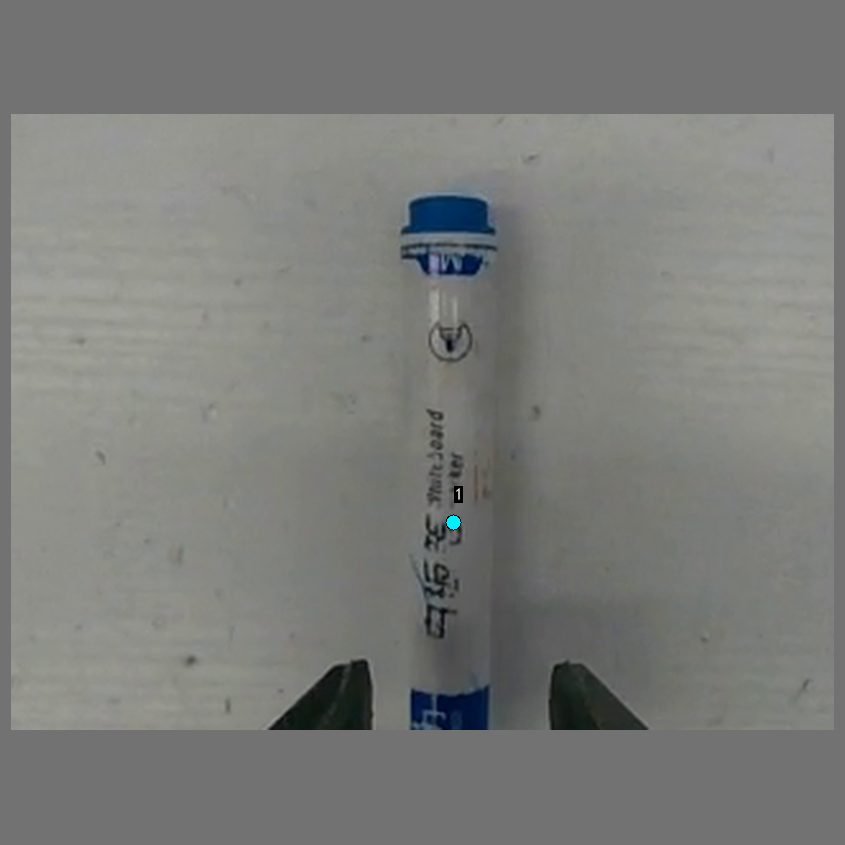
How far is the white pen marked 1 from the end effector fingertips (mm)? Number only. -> 20
